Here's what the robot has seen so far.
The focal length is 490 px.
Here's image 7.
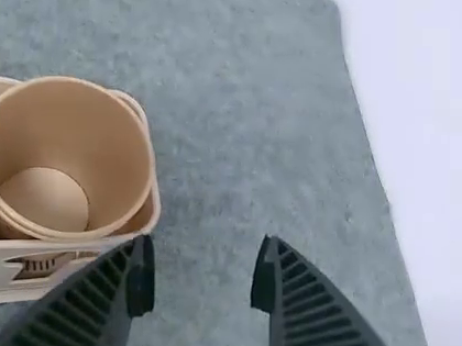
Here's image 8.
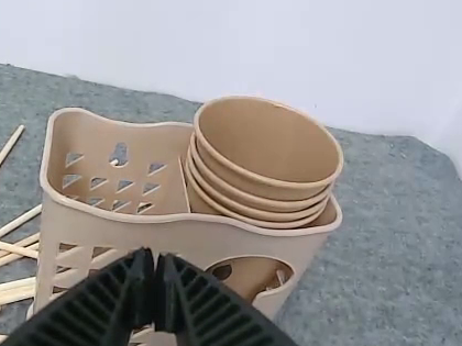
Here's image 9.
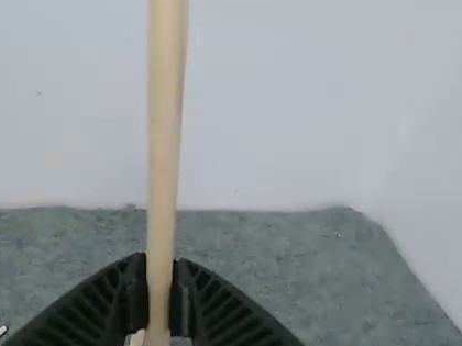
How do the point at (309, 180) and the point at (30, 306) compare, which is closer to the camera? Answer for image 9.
the point at (30, 306)
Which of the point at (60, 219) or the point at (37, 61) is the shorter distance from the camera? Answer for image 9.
the point at (37, 61)
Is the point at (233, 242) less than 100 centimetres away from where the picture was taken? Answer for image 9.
yes
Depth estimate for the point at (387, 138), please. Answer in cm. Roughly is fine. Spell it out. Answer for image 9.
fifty-nine centimetres
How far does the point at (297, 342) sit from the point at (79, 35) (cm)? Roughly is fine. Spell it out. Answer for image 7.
forty centimetres
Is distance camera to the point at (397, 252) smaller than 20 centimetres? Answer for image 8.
no
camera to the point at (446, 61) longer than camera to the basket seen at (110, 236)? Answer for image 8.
yes
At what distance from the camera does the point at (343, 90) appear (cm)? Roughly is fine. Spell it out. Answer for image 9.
fifty-two centimetres
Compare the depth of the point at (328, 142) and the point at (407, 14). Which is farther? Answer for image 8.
the point at (407, 14)
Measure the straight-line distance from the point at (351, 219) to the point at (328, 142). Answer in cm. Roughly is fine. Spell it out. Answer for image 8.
thirty centimetres
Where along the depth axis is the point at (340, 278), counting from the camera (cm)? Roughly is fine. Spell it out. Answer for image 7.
forty-nine centimetres
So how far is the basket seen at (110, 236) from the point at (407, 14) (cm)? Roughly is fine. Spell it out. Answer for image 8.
fifty-two centimetres
